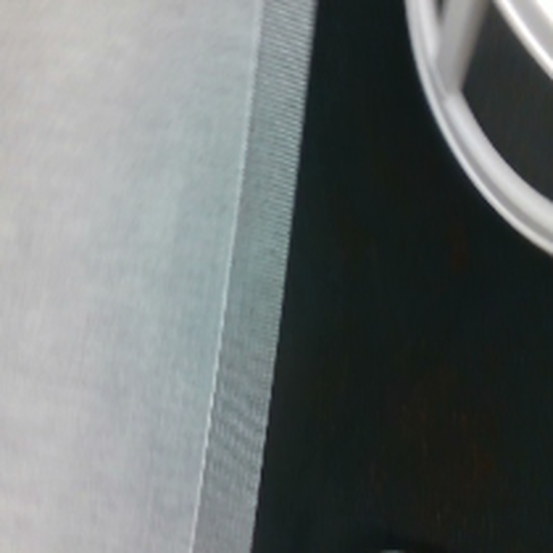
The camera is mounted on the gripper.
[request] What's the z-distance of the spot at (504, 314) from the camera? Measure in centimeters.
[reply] 46
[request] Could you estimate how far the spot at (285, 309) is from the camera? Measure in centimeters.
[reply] 48
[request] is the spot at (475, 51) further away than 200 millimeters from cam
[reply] Yep
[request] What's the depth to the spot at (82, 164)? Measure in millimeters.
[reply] 511
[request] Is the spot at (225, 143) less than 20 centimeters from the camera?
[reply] Nope
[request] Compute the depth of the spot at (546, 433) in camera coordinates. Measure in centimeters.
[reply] 45
